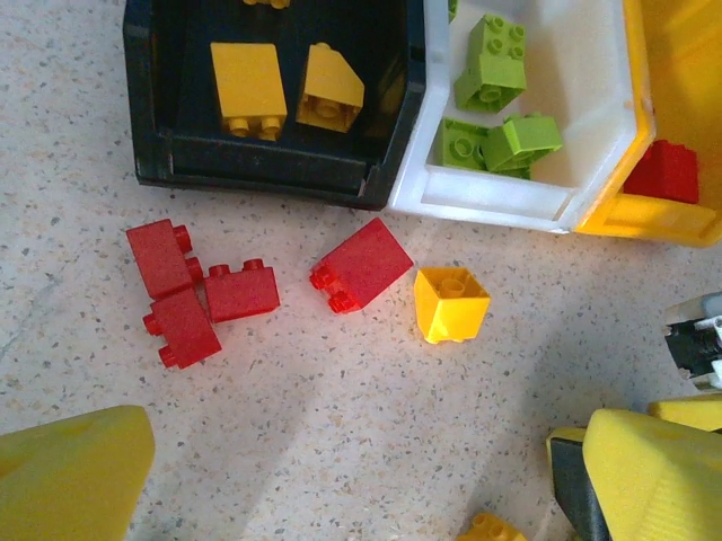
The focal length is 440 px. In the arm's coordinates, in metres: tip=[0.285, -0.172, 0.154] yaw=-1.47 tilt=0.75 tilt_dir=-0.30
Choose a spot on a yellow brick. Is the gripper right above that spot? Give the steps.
Yellow brick: pixel (252, 100)
Going straight down, the gripper lands at: (273, 388)
Offset right in the picture ~ -0.021 m
Offset up in the picture ~ 0.138 m
Picture right, in the arm's axes = (cos(yaw), sin(yaw)) = (cos(-1.47), sin(-1.47)) = (0.101, -0.995)
Picture up, in the arm's axes = (-sin(yaw), cos(yaw)) = (0.995, 0.101)
Move = offset right * picture right + offset up * picture up = -0.021 * (0.101, -0.995) + 0.138 * (0.995, 0.101) = (0.135, 0.035) m
New position = tip + move = (0.285, -0.172) + (0.135, 0.035) = (0.420, -0.137) m
Length of the move = sqrt(0.135**2 + 0.035**2) = 0.139 m
Lined up (within 0.02 m)? 0.139 >= 0.02, so no
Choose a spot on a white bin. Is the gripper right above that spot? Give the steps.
White bin: pixel (578, 59)
Going straight down, the gripper lands at: (273, 388)
Offset right in the picture ~ 0.161 m
Offset up in the picture ~ 0.190 m
Picture right, in the arm's axes = (cos(yaw), sin(yaw)) = (cos(-1.47), sin(-1.47)) = (0.101, -0.995)
Picture up, in the arm's axes = (-sin(yaw), cos(yaw)) = (0.995, 0.101)
Move = offset right * picture right + offset up * picture up = 0.161 * (0.101, -0.995) + 0.190 * (0.995, 0.101) = (0.205, -0.141) m
New position = tip + move = (0.285, -0.172) + (0.205, -0.141) = (0.490, -0.313) m
Length of the move = sqrt(0.205**2 + (-0.141)**2) = 0.249 m
Lined up (within 0.02 m)? 0.249 >= 0.02, so no
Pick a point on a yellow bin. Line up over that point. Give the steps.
Yellow bin: pixel (683, 30)
Going straight down, the gripper lands at: (273, 388)
Offset right in the picture ~ 0.280 m
Offset up in the picture ~ 0.253 m
Picture right, in the arm's axes = (cos(yaw), sin(yaw)) = (cos(-1.47), sin(-1.47)) = (0.101, -0.995)
Picture up, in the arm's axes = (-sin(yaw), cos(yaw)) = (0.995, 0.101)
Move = offset right * picture right + offset up * picture up = 0.280 * (0.101, -0.995) + 0.253 * (0.995, 0.101) = (0.280, -0.253) m
New position = tip + move = (0.285, -0.172) + (0.280, -0.253) = (0.565, -0.425) m
Length of the move = sqrt(0.280**2 + (-0.253)**2) = 0.377 m
Lined up to begin with (within 0.02 m)? 0.377 >= 0.02, so no
